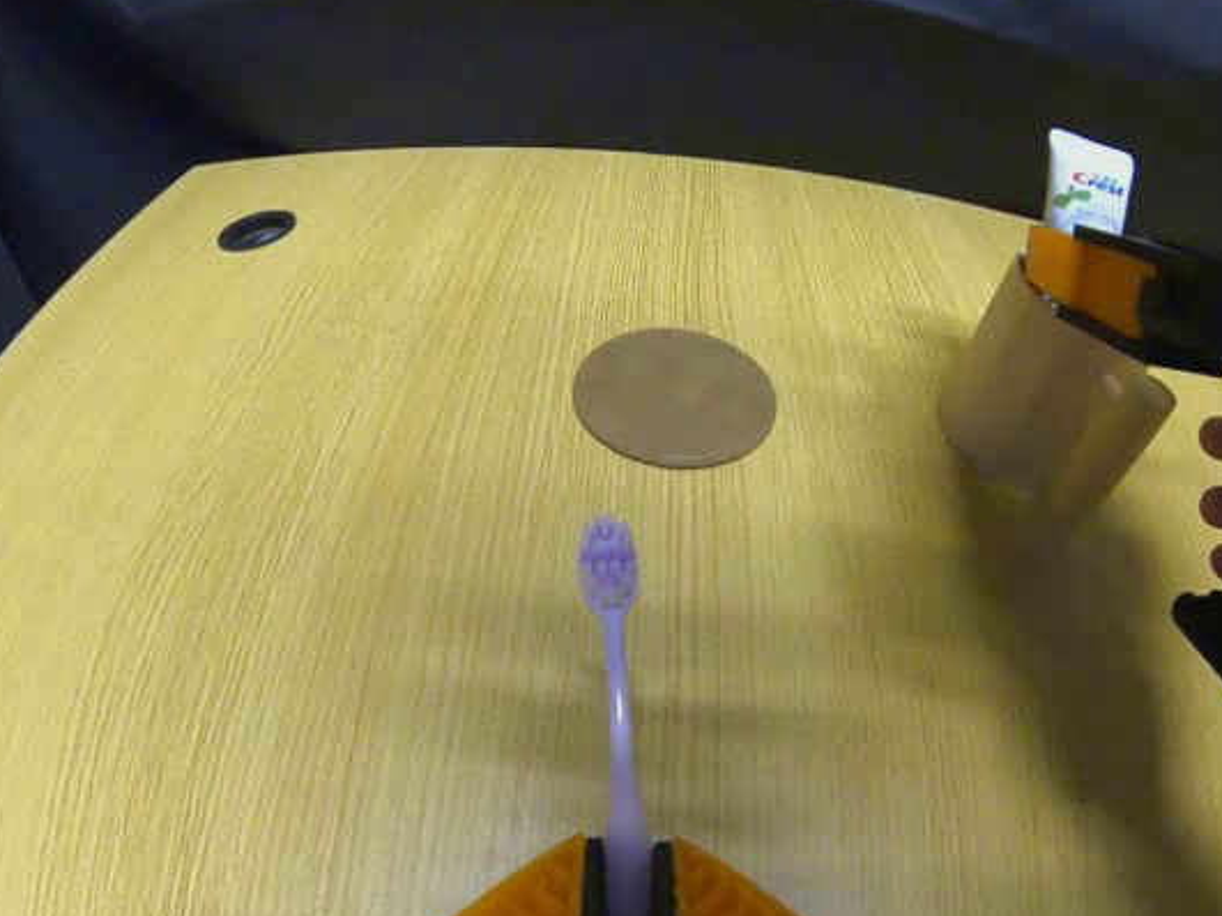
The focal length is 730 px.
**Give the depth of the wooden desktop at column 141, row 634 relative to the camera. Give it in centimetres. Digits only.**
21.2

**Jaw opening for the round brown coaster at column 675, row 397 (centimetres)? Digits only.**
9.0

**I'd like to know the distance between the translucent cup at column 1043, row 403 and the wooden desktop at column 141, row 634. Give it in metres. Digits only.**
0.359

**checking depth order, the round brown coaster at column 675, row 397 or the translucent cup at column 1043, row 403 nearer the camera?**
translucent cup

